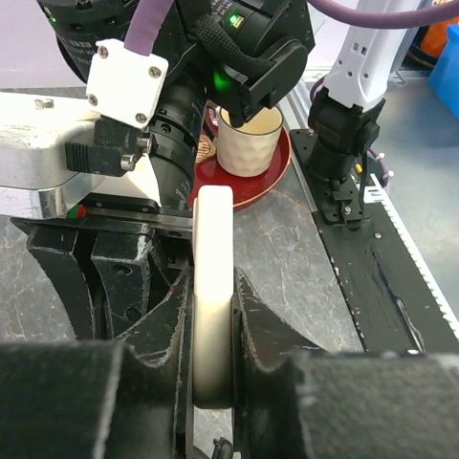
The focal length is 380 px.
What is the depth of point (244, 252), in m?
0.486
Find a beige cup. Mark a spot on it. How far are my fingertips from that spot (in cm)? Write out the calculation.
Where the fingertips would meet: at (215, 277), depth ≈ 14.9 cm
Beige cup: at (247, 147), depth ≈ 51.0 cm
Forward = object depth - fingertip depth = 51.0 - 14.9 = 36.1 cm
Right of the fingertips ≈ 3.9 cm
Down from the fingertips ≈ -13.1 cm
Total distance = √(forward² + right² + down²) = √(36.1² + 3.9² + (-13.1)²) = 38.6 cm
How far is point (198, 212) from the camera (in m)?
0.125
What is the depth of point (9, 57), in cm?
65.0
